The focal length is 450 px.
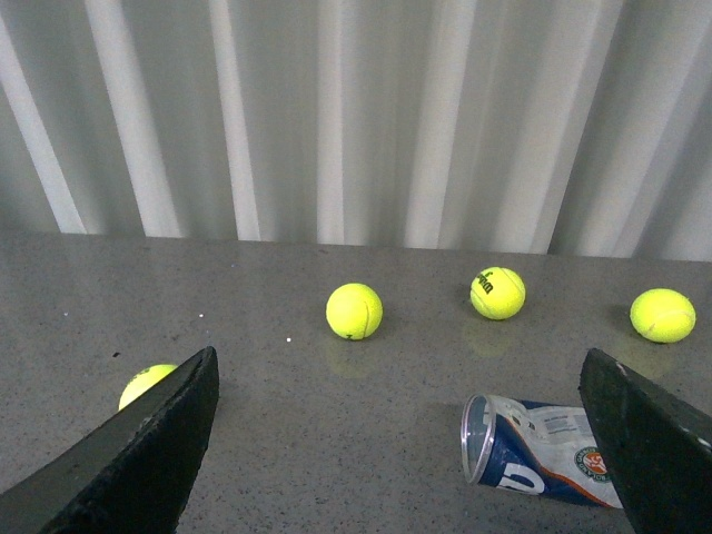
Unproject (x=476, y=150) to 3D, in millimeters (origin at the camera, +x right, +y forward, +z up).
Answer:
(183, 671, 186)

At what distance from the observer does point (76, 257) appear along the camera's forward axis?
0.687 m

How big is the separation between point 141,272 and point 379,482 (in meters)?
0.475

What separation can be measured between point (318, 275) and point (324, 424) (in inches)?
11.01

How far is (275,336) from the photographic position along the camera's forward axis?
53.9 centimetres

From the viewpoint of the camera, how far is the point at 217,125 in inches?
26.08

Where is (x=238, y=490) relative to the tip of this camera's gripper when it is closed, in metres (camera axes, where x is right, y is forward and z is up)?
(-0.106, 0.266, -0.159)

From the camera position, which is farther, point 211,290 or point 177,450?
point 211,290

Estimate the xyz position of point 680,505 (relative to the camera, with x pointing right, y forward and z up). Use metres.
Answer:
(0.054, 0.074, -0.039)

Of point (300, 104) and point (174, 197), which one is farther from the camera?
point (174, 197)

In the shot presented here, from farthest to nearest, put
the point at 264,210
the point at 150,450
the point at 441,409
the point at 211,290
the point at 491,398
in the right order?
the point at 264,210 > the point at 211,290 > the point at 441,409 > the point at 491,398 > the point at 150,450

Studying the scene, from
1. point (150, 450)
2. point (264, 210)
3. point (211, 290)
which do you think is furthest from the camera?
point (264, 210)

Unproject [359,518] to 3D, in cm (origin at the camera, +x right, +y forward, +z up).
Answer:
(0.3, 35.0, -19.5)

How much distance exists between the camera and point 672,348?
54.6cm

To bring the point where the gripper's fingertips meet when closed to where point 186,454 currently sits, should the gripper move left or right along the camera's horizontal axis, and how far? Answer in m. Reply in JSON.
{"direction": "left", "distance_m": 0.041}

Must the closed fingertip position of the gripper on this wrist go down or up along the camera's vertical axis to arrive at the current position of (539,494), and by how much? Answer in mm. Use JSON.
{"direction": "down", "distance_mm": 151}

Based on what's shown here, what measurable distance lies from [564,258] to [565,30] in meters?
0.345

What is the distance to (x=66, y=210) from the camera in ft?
2.439

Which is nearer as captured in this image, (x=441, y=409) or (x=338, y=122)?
(x=441, y=409)

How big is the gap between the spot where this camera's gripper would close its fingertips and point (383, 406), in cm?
36.9

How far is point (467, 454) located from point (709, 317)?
0.481 meters

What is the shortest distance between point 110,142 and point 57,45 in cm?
14.3

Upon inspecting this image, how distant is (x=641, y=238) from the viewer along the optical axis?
735 mm

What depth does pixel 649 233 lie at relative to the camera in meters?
0.730

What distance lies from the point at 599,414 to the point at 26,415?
1.667ft

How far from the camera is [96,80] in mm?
640

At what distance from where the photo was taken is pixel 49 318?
555 millimetres
